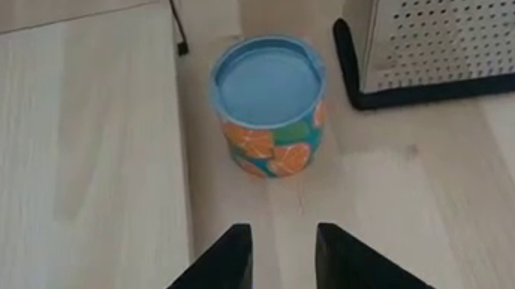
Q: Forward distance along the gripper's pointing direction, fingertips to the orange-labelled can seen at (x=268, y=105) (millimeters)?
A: 161
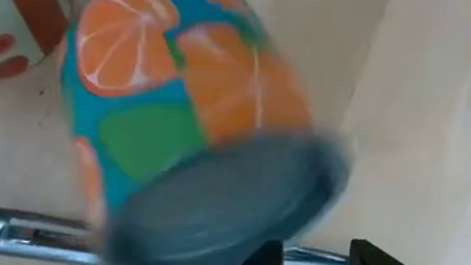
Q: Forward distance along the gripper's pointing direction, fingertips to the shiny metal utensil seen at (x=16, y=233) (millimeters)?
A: 22
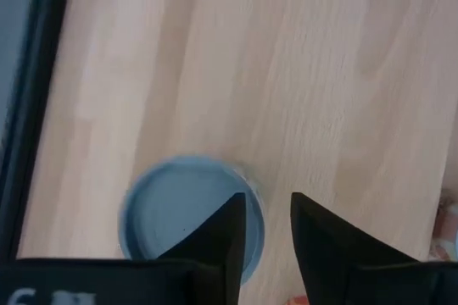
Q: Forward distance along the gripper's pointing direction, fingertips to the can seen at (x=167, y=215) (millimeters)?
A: 24
